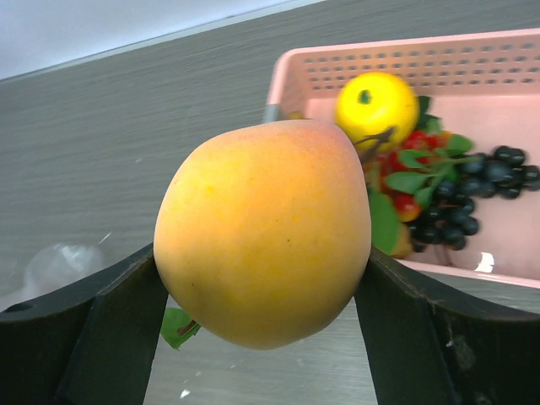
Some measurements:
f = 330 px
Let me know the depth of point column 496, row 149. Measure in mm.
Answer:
I'd say 287 mm.
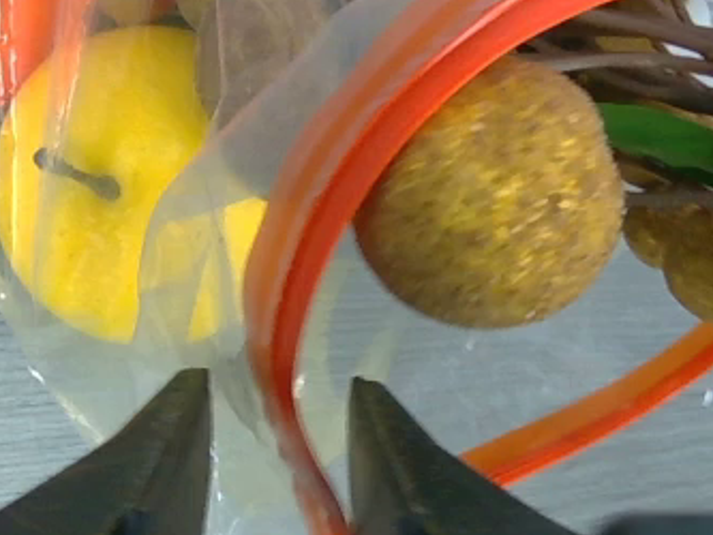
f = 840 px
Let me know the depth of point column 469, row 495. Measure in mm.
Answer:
I'd say 92 mm.
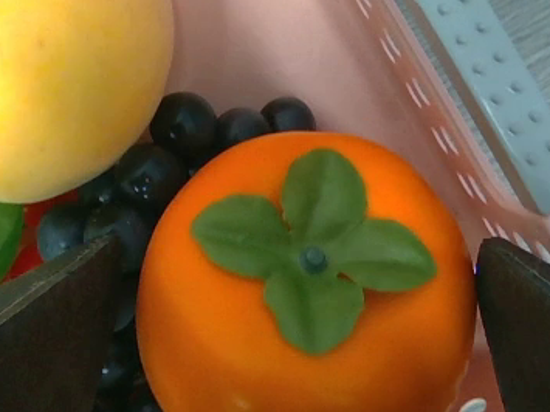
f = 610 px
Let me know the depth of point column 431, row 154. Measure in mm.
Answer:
I'd say 192 mm.
